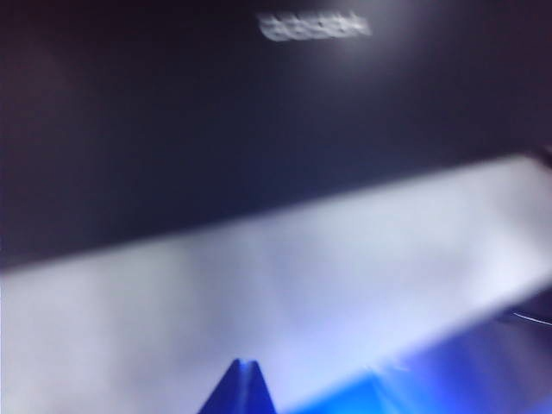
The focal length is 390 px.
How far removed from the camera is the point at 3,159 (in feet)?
0.429

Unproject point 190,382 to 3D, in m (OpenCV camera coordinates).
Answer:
(-0.046, 0.087, 0.196)

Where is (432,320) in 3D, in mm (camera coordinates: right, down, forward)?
(93, 70, 244)

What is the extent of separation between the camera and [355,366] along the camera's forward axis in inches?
8.76

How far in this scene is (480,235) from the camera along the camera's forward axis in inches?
10.68

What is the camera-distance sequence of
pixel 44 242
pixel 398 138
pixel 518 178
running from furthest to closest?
pixel 518 178, pixel 398 138, pixel 44 242

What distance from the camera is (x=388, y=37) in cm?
19.2

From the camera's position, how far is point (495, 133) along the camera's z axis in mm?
199

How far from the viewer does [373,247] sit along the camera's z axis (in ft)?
0.805

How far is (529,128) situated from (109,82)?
20.3 centimetres

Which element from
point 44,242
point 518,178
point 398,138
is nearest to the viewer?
point 44,242

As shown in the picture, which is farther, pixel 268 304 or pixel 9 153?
pixel 268 304

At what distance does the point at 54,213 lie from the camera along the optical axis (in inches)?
5.19

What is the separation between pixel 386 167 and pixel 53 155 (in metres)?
0.132

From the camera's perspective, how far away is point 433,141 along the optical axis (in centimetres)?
18.6

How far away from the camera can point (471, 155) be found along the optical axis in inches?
7.50

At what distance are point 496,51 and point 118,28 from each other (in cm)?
19.0

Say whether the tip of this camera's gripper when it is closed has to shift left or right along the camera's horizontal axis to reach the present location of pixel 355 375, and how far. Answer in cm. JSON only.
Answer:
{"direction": "right", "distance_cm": 5.0}

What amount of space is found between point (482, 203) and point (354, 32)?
16.2 cm

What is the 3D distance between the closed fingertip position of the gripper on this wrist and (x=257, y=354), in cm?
12.0

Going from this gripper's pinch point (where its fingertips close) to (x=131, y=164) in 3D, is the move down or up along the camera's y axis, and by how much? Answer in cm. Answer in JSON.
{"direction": "up", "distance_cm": 5.4}

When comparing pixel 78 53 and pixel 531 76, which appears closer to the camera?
pixel 78 53

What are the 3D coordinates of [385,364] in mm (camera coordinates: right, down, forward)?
(59, 91, 228)

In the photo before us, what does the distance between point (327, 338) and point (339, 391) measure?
1.10 inches

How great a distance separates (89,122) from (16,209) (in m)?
0.038

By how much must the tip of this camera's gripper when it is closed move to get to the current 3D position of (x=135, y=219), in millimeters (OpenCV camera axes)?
(-43, -34, 44)

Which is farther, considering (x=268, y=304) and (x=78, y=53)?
(x=268, y=304)
